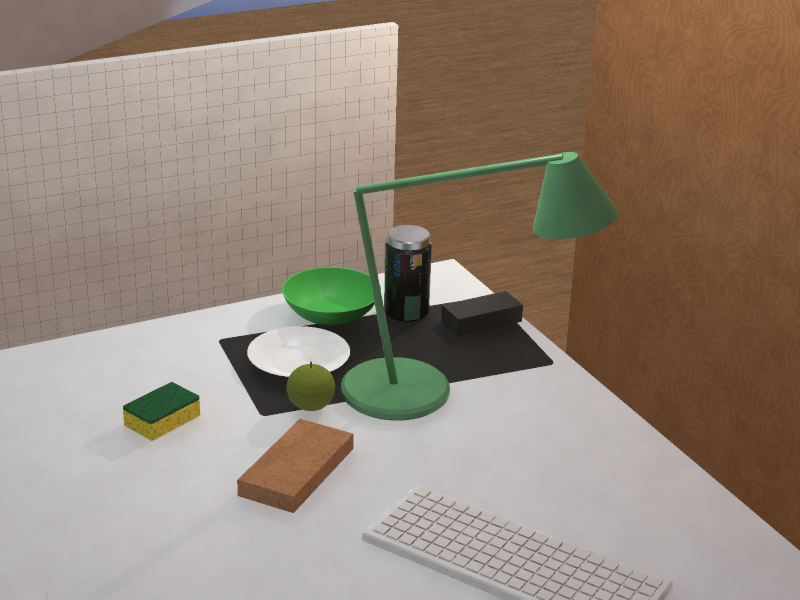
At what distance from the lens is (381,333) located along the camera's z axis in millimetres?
2136

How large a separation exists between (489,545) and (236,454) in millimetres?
392

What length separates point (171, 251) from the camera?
2.618 meters

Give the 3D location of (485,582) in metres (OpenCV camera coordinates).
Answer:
(0.101, 0.334, 1.781)

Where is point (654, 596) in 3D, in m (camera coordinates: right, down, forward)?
(0.298, 0.347, 1.765)

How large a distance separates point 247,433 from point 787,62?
91.2cm

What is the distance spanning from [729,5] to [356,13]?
479.6 centimetres

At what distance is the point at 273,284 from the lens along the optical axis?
274.3 cm

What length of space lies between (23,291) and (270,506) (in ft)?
2.637

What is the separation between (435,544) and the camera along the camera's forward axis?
1.840 m

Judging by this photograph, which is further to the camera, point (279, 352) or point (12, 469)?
point (279, 352)

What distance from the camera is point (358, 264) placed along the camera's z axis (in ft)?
9.219

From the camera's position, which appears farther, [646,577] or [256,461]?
[256,461]

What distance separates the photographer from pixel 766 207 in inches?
86.96

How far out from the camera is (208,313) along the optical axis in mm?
2384

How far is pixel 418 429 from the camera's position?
209.9 centimetres

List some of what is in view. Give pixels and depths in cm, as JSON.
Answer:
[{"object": "bowl", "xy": [329, 295], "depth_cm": 242.7}, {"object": "block", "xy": [481, 313], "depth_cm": 234.3}]

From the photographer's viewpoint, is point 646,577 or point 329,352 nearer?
point 646,577
